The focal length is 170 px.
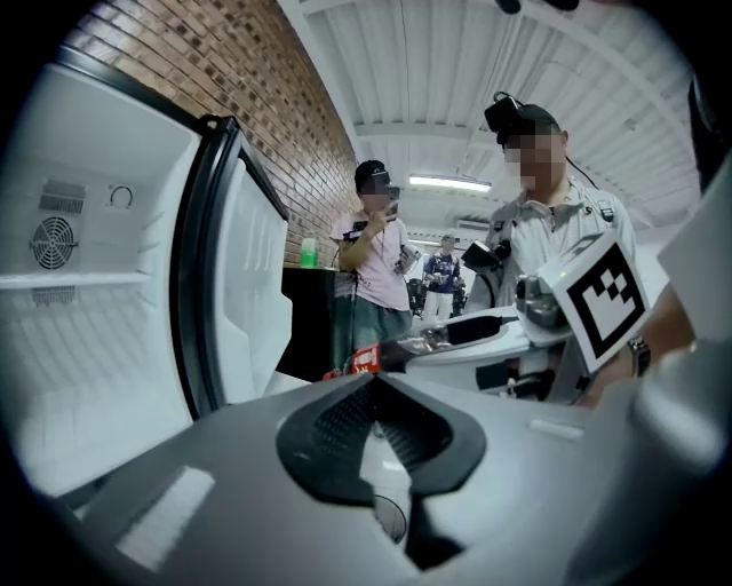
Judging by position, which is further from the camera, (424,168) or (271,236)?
(424,168)

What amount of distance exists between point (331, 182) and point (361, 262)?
0.884 meters

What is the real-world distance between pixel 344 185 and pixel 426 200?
236.9 cm

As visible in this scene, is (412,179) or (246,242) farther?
(412,179)

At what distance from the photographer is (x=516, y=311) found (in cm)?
13.5

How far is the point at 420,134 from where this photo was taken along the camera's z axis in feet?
4.969

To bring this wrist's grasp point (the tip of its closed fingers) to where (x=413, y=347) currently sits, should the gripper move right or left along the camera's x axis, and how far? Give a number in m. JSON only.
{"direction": "right", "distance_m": 0.030}

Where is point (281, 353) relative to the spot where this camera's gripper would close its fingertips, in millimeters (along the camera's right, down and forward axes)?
(-232, 105, 285)

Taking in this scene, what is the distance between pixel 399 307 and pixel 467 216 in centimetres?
402.5

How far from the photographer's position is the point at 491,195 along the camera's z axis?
2665 mm

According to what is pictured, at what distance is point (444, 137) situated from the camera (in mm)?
1474

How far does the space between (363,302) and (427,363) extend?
2.529 feet

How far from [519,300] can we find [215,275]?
333 mm

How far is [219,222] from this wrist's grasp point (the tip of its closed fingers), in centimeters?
24.0

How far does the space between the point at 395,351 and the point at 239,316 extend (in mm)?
282

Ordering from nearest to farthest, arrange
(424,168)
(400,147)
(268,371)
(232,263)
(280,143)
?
(232,263), (268,371), (280,143), (400,147), (424,168)

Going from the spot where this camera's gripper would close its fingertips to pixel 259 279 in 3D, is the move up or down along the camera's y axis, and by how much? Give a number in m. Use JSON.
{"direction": "up", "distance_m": 0.078}

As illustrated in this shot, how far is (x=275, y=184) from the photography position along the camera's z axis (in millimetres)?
715

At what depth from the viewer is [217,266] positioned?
173mm

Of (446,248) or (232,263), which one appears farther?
(446,248)

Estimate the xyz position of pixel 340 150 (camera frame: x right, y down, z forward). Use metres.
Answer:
(-0.273, -1.261, 1.290)

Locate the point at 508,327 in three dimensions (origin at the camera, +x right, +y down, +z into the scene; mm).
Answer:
(116, 31, 121)

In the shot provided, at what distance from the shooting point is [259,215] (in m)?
0.305

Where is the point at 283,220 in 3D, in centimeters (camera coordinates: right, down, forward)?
(-26.4, -21.2, 46.7)

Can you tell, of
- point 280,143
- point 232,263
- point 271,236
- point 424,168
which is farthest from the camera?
point 424,168

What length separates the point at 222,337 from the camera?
0.611 ft

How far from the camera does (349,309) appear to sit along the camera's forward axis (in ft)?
2.921
